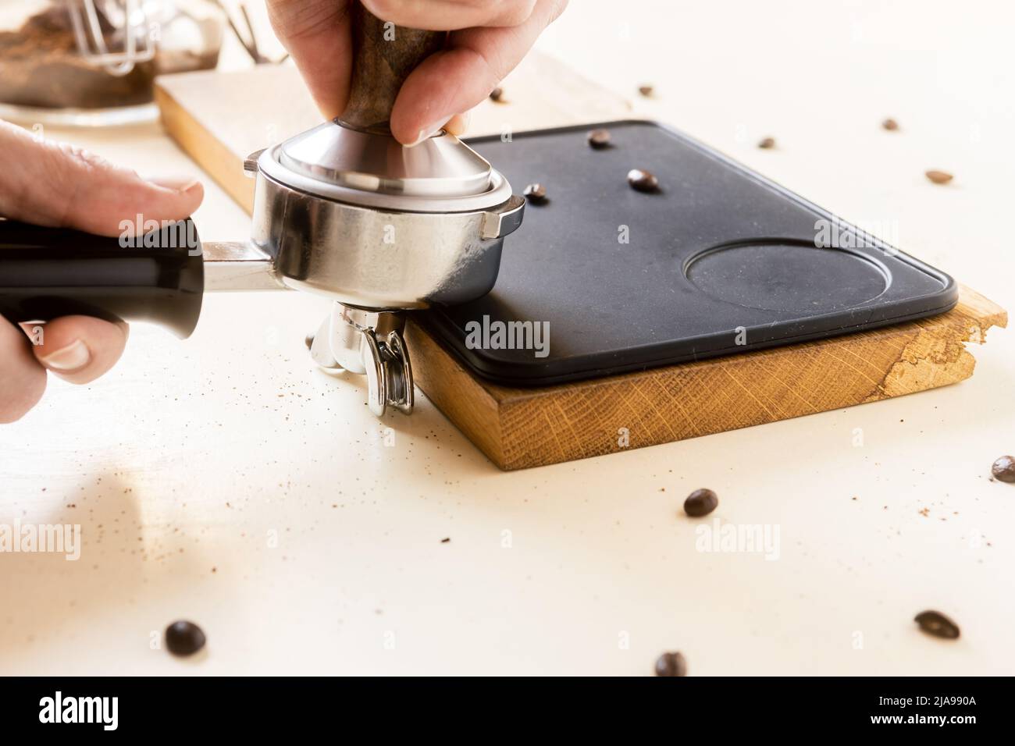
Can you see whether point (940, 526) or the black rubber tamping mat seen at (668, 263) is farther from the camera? The black rubber tamping mat seen at (668, 263).
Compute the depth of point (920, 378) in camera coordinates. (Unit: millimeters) Approximately 479 mm.
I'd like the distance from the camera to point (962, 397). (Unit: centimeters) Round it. Approximately 48 cm.
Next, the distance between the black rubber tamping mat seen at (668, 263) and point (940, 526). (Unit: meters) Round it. Approximately 0.11 m.
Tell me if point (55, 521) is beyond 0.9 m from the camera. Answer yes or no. No.
